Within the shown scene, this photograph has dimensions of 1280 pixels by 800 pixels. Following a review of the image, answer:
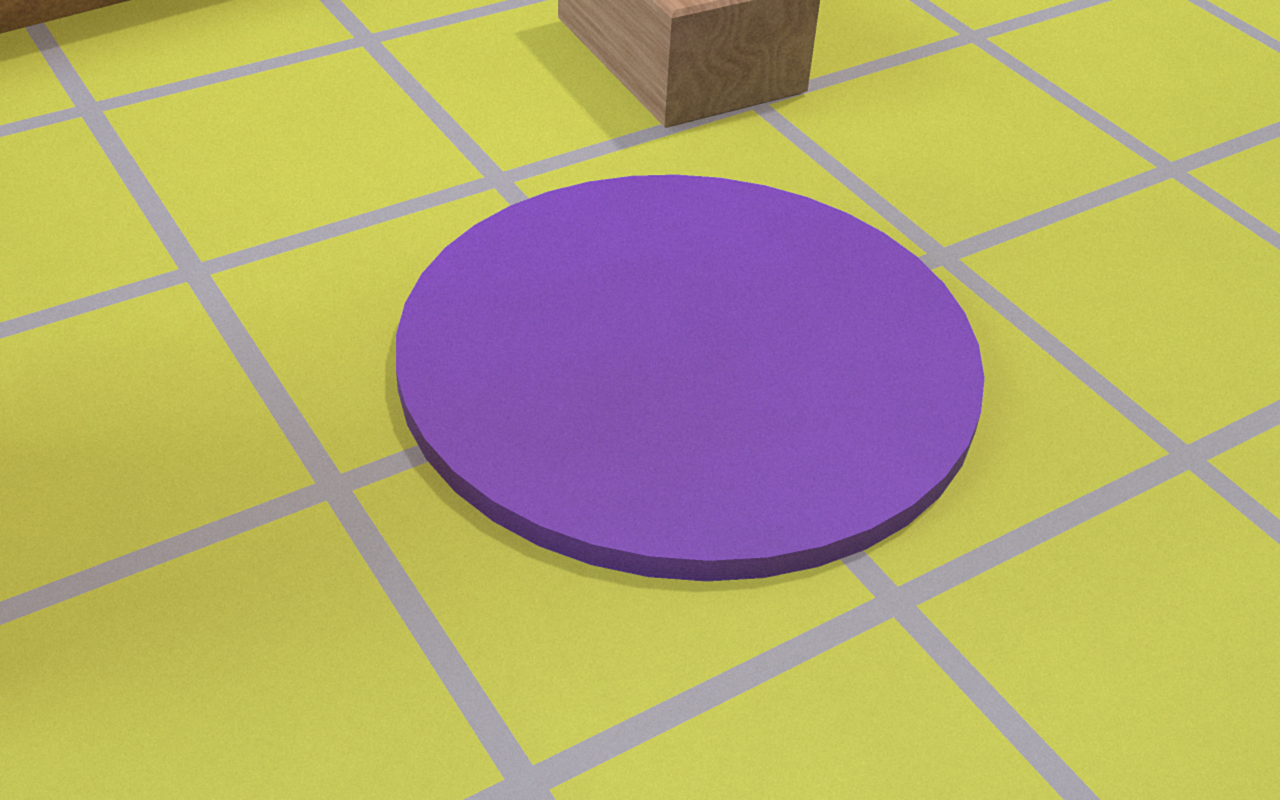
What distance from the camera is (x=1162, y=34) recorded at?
304mm

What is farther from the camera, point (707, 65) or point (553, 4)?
point (553, 4)

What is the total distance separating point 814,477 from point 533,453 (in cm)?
3.8

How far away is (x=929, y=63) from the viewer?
0.291 m

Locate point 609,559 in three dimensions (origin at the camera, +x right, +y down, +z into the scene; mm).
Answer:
(-4, 20, 191)

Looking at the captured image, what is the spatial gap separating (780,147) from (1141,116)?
70 millimetres

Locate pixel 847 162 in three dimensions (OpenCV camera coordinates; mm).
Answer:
(36, -42, 265)

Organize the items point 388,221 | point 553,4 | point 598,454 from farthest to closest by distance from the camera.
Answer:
point 553,4 > point 388,221 > point 598,454

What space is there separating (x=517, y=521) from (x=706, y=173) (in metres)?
0.089

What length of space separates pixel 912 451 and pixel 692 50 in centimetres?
9.1

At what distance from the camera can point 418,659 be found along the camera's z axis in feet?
0.593

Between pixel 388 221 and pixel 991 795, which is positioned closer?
pixel 991 795

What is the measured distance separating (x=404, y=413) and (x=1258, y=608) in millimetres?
116

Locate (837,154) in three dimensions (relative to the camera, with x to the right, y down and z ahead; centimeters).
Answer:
(3.5, -4.3, 26.6)

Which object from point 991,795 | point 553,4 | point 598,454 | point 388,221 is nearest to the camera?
point 991,795

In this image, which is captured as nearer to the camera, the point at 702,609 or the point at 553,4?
the point at 702,609

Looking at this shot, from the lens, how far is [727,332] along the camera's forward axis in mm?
222

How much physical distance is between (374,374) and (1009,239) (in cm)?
10.7

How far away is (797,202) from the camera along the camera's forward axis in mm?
248

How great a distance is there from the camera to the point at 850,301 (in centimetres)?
22.9

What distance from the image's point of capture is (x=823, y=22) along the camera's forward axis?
30.1cm

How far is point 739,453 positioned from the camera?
0.204m

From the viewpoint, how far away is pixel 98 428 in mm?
207
